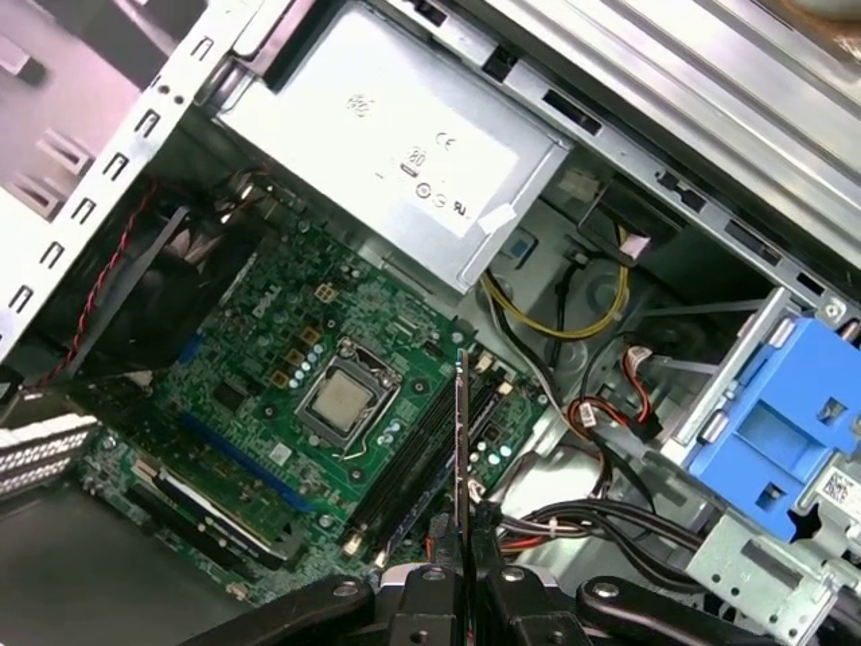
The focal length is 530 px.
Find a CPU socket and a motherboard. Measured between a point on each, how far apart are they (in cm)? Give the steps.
CPU socket: at (354, 389), depth ≈ 36.4 cm
Motherboard: at (285, 456), depth ≈ 36.9 cm
Offset in the image plane ≈ 6.8 cm
Depth offset = 36.9 - 36.4 = 0.5 cm
Total distance = √(offset in the image plane² + depth offset²) = √(6.8² + 0.5²) = 6.8 cm
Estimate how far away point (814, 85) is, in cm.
21.0
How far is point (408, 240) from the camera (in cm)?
22.8
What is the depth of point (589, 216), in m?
0.23
